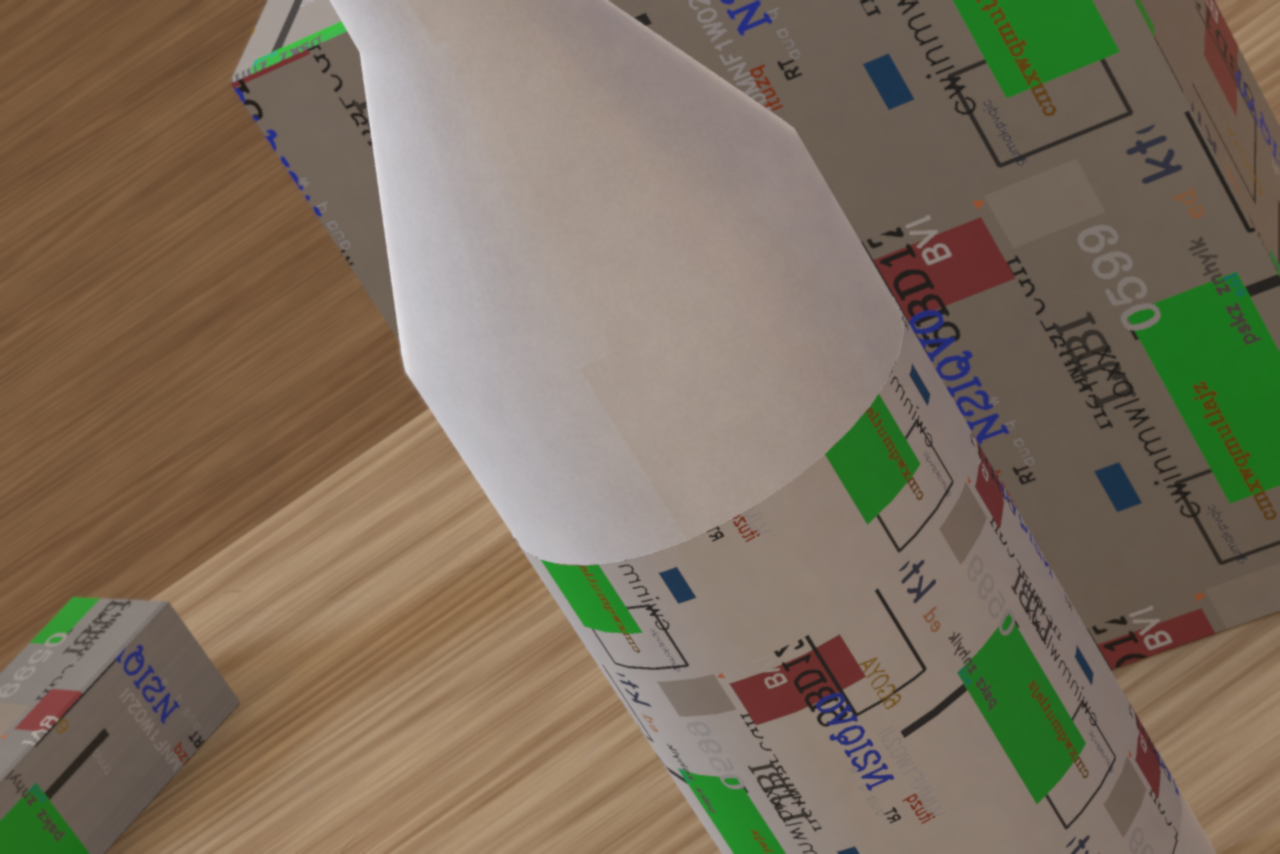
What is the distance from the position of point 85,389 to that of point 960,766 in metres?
2.395

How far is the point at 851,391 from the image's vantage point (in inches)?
25.02

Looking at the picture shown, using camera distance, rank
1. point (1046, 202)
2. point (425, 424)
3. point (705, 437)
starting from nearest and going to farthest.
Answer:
point (705, 437), point (1046, 202), point (425, 424)

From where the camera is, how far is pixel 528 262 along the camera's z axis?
0.616 m

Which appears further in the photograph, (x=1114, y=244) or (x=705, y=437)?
(x=1114, y=244)

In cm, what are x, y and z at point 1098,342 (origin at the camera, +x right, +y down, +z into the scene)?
(9.1, -1.7, 77.7)

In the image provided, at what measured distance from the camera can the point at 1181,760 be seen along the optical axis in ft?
2.570

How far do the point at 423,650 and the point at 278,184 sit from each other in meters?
2.191

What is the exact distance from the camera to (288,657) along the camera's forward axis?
101.8cm

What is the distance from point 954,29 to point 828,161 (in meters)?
0.038

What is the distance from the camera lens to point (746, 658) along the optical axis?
2.114ft

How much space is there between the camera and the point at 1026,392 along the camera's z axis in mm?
786

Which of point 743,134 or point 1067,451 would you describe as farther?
point 1067,451

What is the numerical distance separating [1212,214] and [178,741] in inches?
13.86

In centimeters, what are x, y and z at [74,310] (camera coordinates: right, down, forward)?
(-45.5, -9.4, 315.2)

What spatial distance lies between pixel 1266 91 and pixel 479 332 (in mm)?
421

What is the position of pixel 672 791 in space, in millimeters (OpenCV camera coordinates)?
(7, 81, 871)

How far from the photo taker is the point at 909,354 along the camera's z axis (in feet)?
2.138

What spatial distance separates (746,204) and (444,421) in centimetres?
6.4

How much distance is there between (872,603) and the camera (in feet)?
2.110

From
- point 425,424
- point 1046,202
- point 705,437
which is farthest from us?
point 425,424

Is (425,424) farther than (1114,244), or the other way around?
(425,424)

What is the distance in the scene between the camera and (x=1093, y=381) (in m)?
0.782
